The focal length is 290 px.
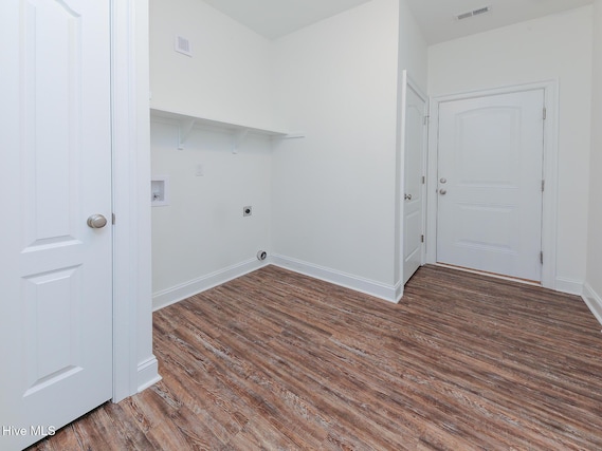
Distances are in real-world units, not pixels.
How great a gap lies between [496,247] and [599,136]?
1320 millimetres

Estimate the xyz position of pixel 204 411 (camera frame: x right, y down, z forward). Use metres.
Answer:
(-0.46, 0.89, 1.40)

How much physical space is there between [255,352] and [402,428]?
3.07ft

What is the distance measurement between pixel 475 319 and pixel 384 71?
221 cm

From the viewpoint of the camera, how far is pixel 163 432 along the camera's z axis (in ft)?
4.22

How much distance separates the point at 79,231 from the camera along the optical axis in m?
1.27

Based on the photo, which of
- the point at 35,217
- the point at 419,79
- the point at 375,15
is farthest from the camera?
the point at 419,79

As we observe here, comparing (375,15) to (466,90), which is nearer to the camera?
(375,15)

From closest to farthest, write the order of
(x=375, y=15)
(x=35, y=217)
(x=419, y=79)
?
1. (x=35, y=217)
2. (x=375, y=15)
3. (x=419, y=79)

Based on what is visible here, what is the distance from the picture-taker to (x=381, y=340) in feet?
6.68

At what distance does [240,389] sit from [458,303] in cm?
203

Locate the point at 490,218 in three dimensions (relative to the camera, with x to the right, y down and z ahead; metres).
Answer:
(2.11, -0.08, 3.29)

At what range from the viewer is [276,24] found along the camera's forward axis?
3.00m

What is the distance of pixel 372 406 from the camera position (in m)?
1.45

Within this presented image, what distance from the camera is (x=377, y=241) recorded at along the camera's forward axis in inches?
109

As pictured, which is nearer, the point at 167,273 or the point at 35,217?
the point at 35,217

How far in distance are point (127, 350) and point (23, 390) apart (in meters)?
0.38

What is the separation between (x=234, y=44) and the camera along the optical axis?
2.93 meters

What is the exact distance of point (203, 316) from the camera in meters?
2.32

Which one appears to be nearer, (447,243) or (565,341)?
(565,341)

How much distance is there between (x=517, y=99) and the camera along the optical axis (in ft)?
9.95

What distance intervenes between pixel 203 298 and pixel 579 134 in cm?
379

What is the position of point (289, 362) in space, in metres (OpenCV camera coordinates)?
(-0.07, 0.83, 1.78)
